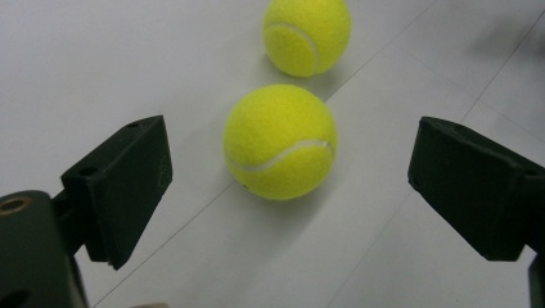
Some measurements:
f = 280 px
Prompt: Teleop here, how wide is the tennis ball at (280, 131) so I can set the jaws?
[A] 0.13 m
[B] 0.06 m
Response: [B] 0.06 m

